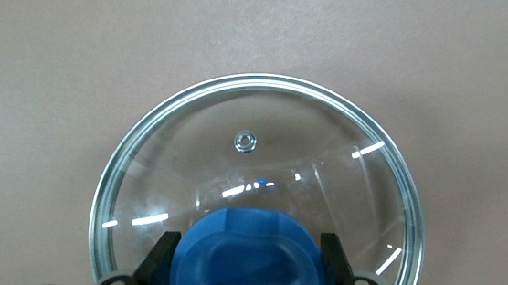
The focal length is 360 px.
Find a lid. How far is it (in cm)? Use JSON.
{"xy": [268, 142], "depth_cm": 19.9}
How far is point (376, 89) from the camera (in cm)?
21.1
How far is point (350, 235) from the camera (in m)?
0.20
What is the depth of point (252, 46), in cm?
21.0
